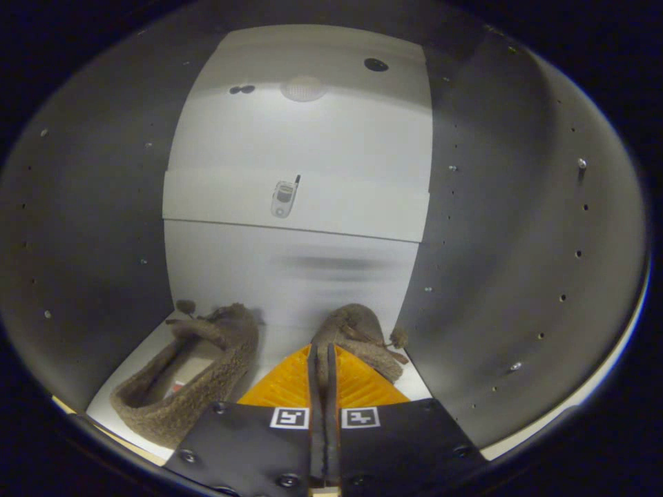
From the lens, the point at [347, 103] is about 24.1 centimeters away.
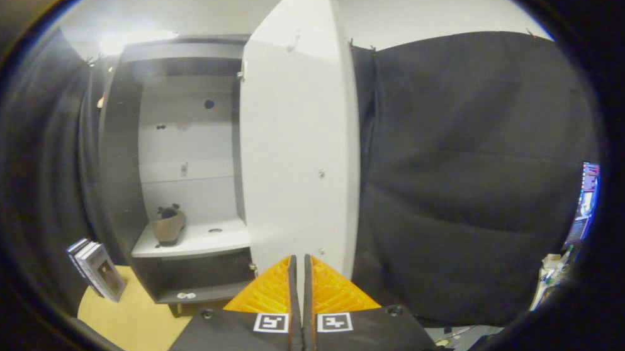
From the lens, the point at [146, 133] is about 46.3 centimeters away.
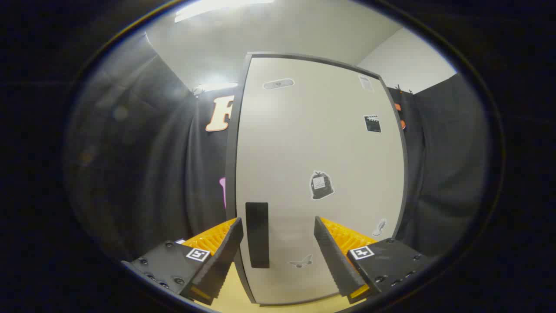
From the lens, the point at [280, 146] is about 19.8 centimeters away.
